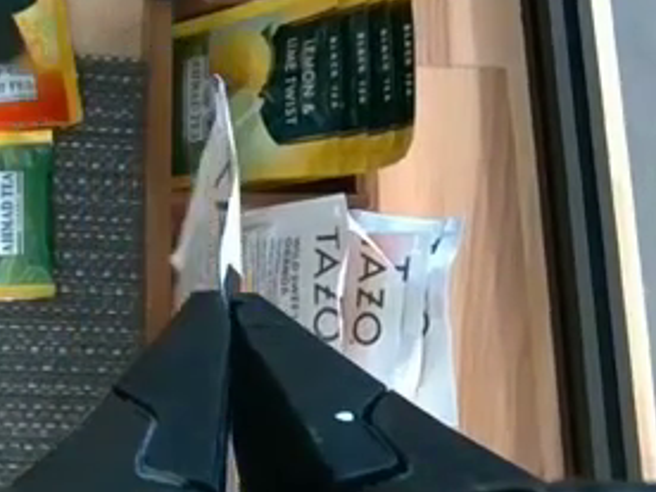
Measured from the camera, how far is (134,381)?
0.250 feet

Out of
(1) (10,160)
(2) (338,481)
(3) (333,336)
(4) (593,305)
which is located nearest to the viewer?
(2) (338,481)

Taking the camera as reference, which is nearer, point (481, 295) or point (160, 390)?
point (160, 390)

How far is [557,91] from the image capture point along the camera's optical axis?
336mm

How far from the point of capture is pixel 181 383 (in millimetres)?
76

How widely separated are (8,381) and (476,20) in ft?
0.798

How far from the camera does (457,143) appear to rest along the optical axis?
1.106 ft

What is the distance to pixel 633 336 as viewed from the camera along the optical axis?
33.5cm

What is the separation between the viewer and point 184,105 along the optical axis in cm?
28.3

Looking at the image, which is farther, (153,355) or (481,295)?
(481,295)

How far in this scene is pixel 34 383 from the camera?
0.279m

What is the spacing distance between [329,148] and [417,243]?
41 millimetres

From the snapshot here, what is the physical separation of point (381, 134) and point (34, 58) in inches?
5.44

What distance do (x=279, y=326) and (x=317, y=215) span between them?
0.154m

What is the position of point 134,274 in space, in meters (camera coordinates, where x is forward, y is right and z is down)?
(0.293, -0.075, 0.011)

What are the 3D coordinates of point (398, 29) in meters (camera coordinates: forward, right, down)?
(0.256, 0.022, -0.070)

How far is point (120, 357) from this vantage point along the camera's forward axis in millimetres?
288

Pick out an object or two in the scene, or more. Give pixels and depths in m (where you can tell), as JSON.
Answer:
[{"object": "yellow-green packets", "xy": [293, 79], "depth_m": 0.262}, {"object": "held sachet", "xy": [215, 169]}, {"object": "white sachets", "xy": [362, 293], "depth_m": 0.244}]
